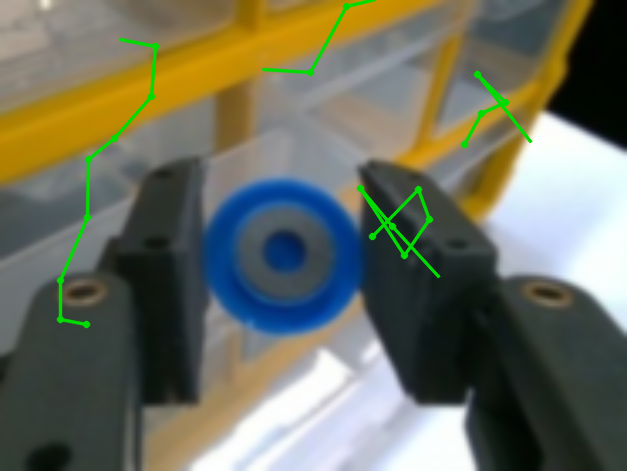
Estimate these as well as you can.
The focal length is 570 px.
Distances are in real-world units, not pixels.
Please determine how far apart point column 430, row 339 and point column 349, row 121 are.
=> 15.3 cm.
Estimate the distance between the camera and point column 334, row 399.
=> 32.2 cm.
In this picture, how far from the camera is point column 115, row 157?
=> 15.4 cm.
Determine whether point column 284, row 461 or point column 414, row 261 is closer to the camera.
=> Point column 414, row 261.
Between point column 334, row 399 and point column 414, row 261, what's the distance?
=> 24.9 cm.
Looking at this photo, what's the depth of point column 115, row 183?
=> 15.8 cm.
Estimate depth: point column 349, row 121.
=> 22.9 cm.
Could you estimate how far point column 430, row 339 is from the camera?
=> 8.9 cm.
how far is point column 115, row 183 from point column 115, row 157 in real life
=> 0.8 cm.
